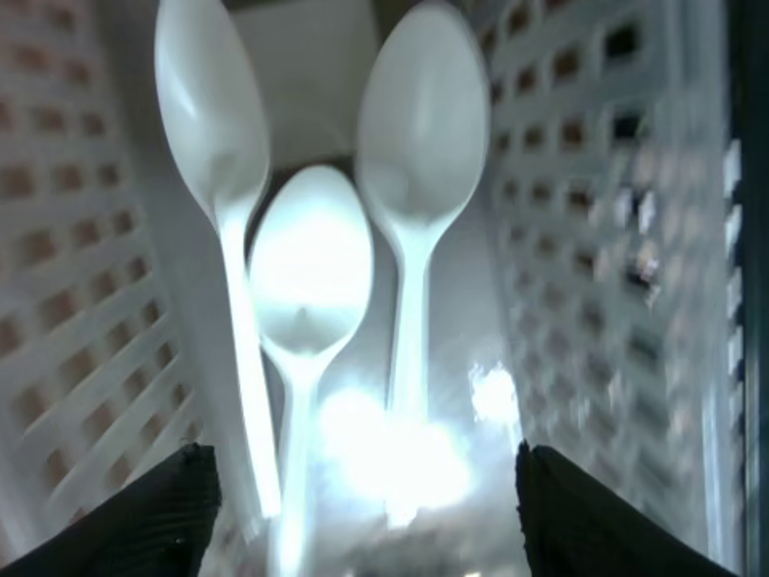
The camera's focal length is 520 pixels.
To push the white utensil handle at (258,431) out of the shot without it ever being centred, should the camera turn right or left?
A) left B) right
B
If objects are stored in an array ordered by image column, with index 0 at the left, which gets the last index: the white plastic spoon at (398,133) or the white utensil handle at (258,431)?
A) the white utensil handle B) the white plastic spoon
B
A caption banner slides in from one edge of the photo. From which edge, bottom or top, must it come to cover the white plastic spoon at (398,133) before the white utensil handle at (258,431)?
A) bottom B) top
B
If y coordinates were measured upward from the bottom edge of the photo, which of the white utensil handle at (258,431) or the white plastic spoon at (398,133) would have the larger y?
A) the white utensil handle B) the white plastic spoon
B
